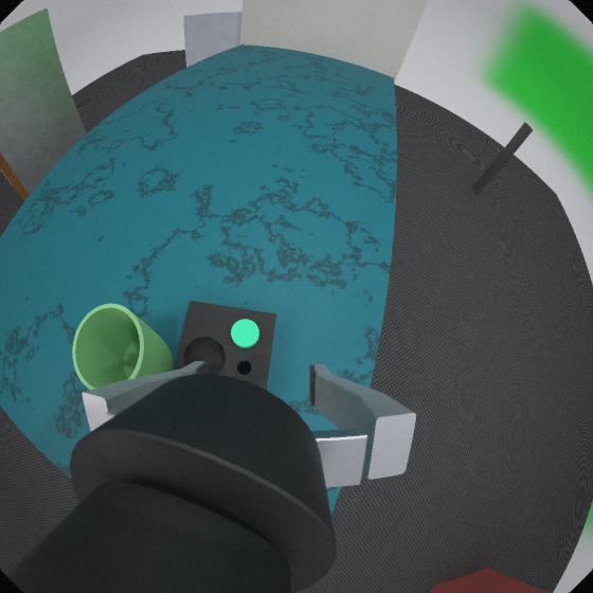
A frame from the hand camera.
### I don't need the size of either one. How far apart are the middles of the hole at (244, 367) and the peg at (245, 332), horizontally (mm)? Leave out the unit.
34

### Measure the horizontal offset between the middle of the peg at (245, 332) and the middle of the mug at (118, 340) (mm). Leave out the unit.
124

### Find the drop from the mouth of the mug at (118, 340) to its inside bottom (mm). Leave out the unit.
87

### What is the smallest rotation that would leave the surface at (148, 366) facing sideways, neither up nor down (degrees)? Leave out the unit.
1

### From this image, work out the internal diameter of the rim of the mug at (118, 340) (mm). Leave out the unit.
72

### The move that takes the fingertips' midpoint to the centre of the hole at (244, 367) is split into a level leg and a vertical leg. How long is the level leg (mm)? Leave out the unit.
22

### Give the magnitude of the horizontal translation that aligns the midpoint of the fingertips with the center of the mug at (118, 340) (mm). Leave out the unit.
134

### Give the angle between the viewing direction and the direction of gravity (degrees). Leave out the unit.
24

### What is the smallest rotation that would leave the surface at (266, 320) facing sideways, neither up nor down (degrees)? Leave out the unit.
90

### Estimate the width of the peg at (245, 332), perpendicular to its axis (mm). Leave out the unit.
28

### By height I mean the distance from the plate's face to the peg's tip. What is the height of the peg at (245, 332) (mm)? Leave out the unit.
8

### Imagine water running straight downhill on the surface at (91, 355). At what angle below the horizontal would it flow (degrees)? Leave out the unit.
88

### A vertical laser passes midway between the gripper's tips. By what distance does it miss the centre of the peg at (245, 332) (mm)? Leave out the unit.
53

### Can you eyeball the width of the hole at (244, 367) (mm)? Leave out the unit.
15

